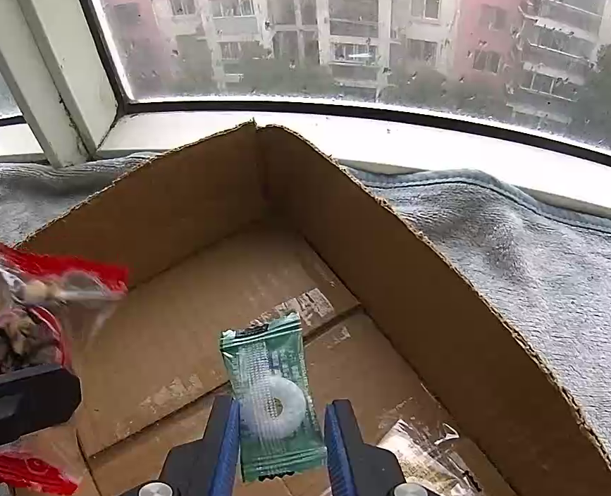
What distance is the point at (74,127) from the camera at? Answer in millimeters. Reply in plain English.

The camera is separated from the point at (74,127) by 276mm.

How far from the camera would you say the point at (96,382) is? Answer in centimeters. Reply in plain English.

Along the camera's viewing axis, the point at (96,382) is 18.8cm out.

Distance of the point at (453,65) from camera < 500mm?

yes

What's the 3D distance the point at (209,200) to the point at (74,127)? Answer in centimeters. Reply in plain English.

Taking depth into account, the point at (209,200) and the point at (74,127) are 14.4cm apart.

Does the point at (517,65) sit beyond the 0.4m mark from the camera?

no

